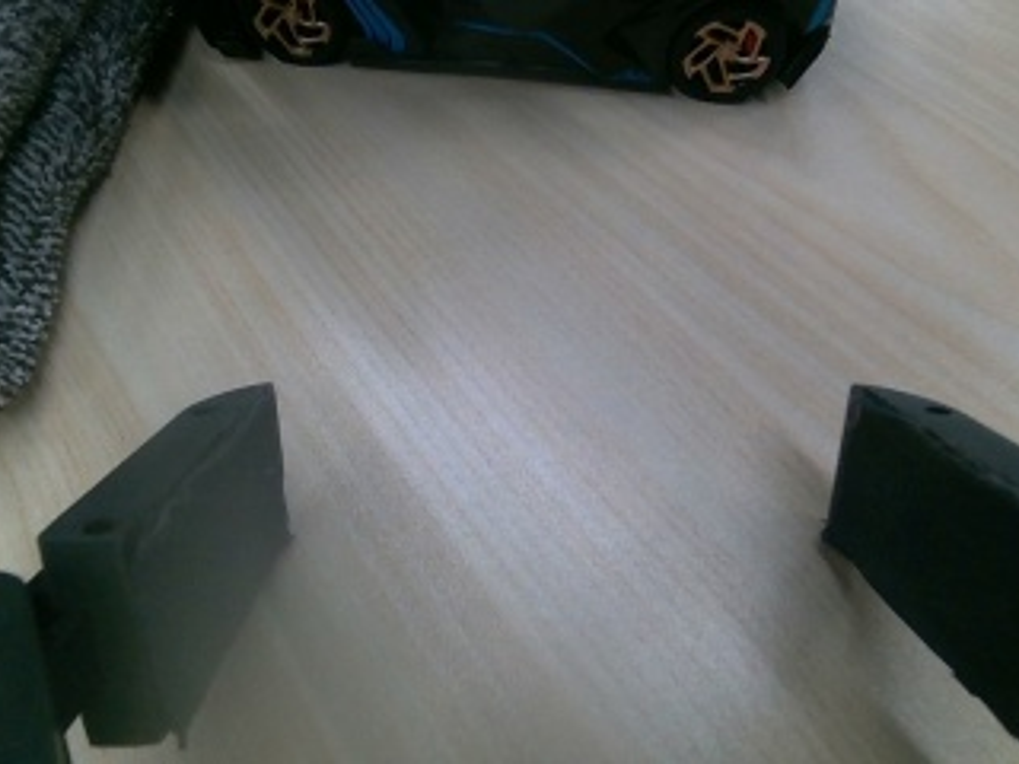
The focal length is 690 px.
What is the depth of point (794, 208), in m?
0.132
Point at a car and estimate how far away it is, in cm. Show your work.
Position in the image: (708, 49)
Endpoints: (227, 50), (819, 50)
Size in pixels = 819 - 227 = 592 px
Actual size ≈ 12.6 cm
Depth = focal length · actual size / size in pixels = 690 · 12.6 / 592 = 14.7 cm
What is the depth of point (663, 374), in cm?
11.5
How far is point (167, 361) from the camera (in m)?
0.117
